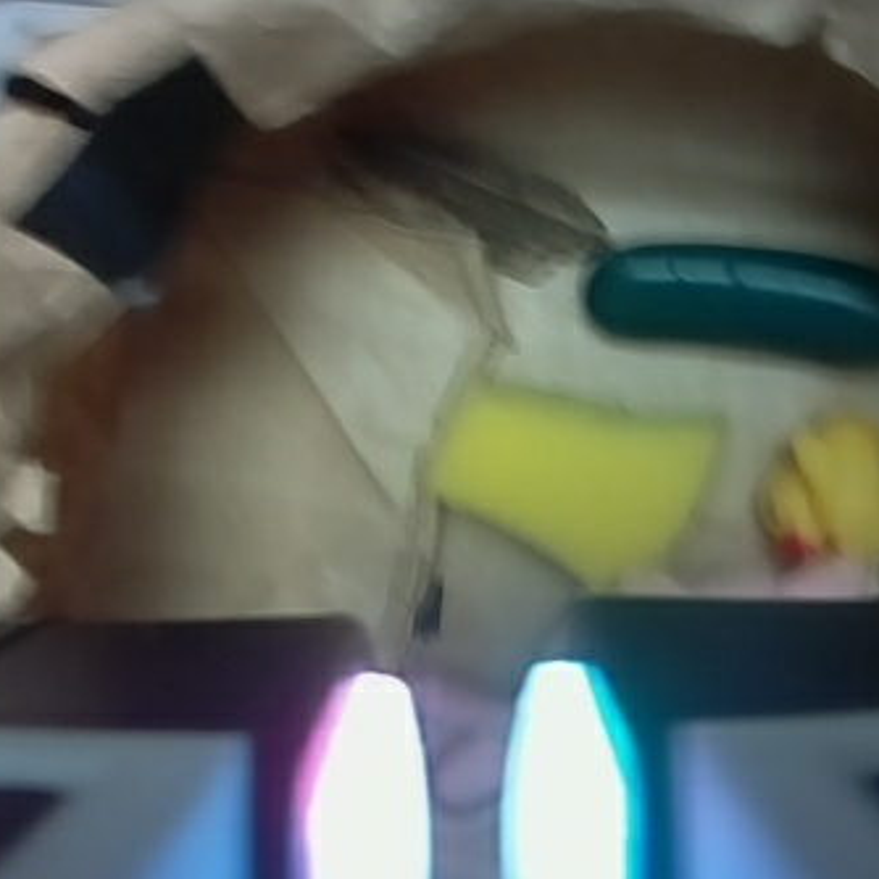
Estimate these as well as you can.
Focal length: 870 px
Query: Please report the distance between the lens and the bunny.
Result: 21.4 cm.
Query: checking depth order, the yellow sponge or the small yellow duck nearer the camera?
Result: The small yellow duck.
Query: How long is the yellow sponge please?
Result: 6.3 cm.
Query: What's the minimum gripper opening that fits around the yellow sponge?
Result: 4.0 cm.
Query: Kindly provide the distance between the yellow sponge at (575, 477) and the bunny at (464, 735).
Result: 7.0 cm.
